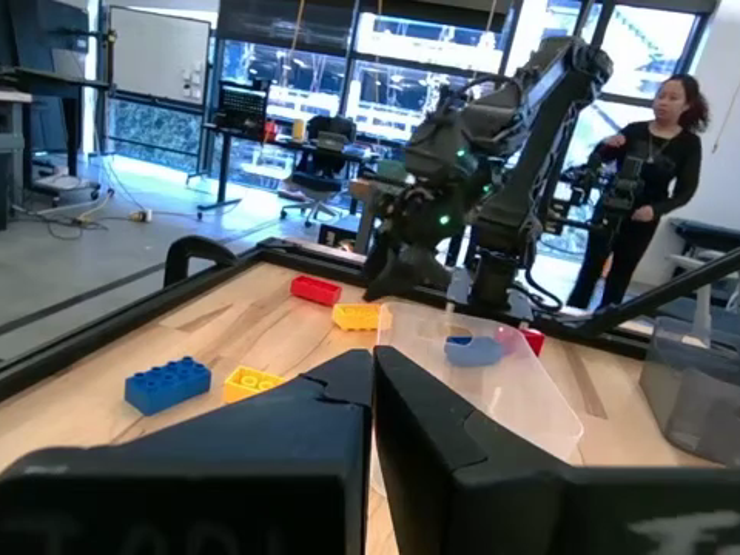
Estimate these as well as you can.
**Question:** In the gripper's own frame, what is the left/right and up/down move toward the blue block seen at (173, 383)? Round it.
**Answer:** You'd move 5 in left and 6 in down.

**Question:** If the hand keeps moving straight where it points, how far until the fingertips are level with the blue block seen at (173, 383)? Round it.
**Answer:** Approximately 10 in.

